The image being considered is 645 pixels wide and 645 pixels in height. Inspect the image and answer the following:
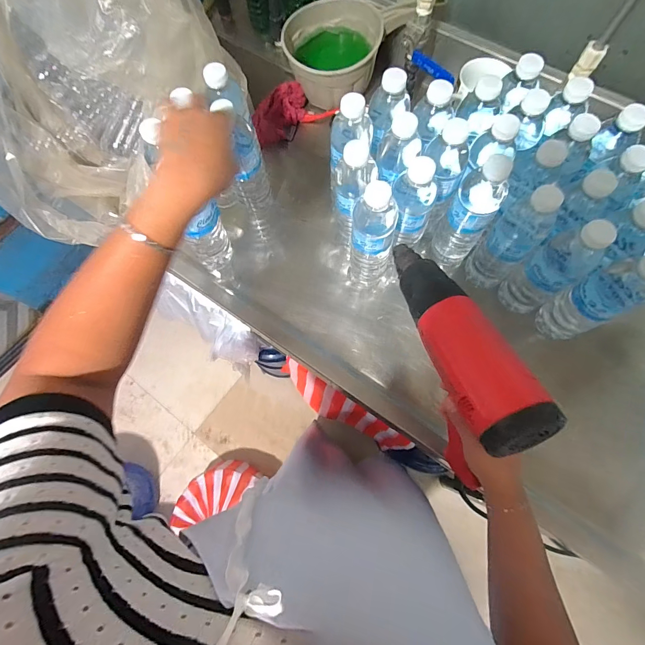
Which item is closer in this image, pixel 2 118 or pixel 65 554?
pixel 65 554

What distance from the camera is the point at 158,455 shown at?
1353mm

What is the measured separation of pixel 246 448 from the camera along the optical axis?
1.370 m

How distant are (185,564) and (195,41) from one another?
59.8 cm

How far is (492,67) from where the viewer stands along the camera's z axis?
57.9cm

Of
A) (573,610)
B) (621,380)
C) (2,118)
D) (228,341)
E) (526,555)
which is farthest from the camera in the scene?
(573,610)

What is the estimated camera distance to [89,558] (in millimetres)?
204

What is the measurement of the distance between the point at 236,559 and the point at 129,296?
22.7cm

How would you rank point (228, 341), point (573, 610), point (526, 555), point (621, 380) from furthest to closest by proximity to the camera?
point (573, 610), point (228, 341), point (621, 380), point (526, 555)

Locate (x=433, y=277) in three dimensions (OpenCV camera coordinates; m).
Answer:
(0.126, -0.051, 0.408)

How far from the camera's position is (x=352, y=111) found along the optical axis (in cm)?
46.3

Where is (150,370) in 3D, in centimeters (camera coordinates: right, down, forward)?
(-69.2, 19.4, 143.6)

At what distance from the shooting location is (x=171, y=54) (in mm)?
477

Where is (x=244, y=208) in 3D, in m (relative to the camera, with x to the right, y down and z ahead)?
(-0.140, -0.206, 0.645)

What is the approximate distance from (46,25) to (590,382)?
2.961 feet

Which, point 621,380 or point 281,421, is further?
point 281,421

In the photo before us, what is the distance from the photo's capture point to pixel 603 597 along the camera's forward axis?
1.226 meters

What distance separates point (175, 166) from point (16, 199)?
49.6cm

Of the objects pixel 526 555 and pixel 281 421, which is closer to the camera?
pixel 526 555

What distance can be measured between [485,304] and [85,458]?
55.4 cm

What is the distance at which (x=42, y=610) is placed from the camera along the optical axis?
6.58 inches

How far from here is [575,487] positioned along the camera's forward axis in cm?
51.3

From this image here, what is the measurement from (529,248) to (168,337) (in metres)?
1.321
